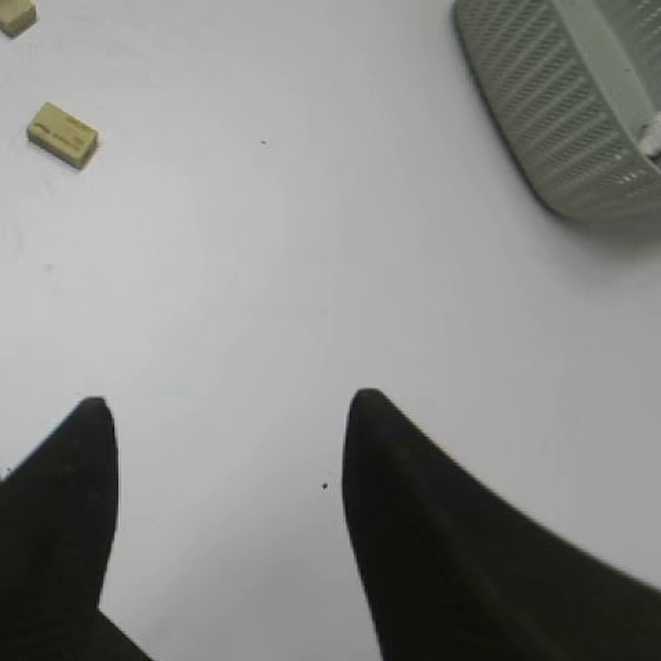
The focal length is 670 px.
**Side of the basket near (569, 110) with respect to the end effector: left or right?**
Looks like right.

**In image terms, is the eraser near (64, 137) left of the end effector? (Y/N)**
Y

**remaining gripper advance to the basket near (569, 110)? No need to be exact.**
28 centimetres.

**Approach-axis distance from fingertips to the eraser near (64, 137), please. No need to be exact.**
It's 27 centimetres.

